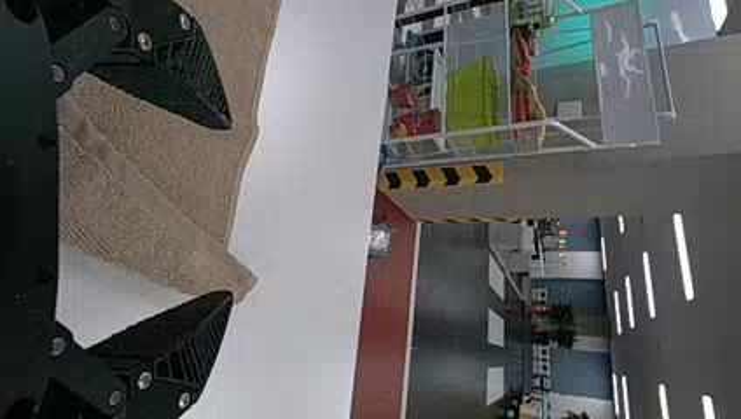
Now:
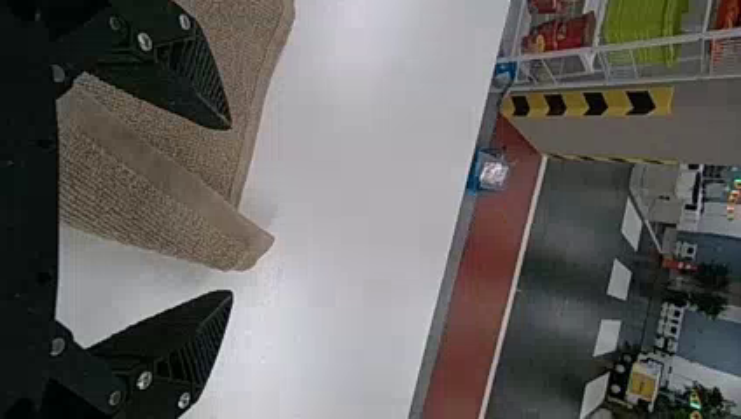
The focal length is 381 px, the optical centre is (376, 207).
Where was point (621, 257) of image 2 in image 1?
[493, 307]
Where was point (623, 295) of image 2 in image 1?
[501, 342]
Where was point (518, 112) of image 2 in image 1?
[392, 186]
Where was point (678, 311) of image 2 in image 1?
[545, 350]
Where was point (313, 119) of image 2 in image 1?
[267, 188]
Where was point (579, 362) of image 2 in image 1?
[476, 413]
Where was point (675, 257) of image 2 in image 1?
[533, 302]
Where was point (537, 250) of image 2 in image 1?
[424, 308]
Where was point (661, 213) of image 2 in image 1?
[516, 265]
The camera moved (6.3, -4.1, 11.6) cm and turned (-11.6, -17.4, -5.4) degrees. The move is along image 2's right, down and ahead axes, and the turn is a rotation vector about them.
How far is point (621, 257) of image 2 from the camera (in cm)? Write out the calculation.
Same point in image 1: (493, 307)
Lens distortion: small
Corrected for the turn = (493, 307) rotated by (11.6, 17.4, 5.4) degrees = (622, 253)
Parallax in y = 253 − 257 = -4 px, too small to triangulate
Depth by eye ≈ 607.1 cm
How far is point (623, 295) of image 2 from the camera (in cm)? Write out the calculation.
Same point in image 1: (501, 342)
Lens distortion: small
Corrected for the turn = (501, 342) rotated by (11.6, 17.4, 5.4) degrees = (624, 291)
Parallax in y = 291 − 295 = -4 px, too small to triangulate
Depth by eye ≈ 667.5 cm
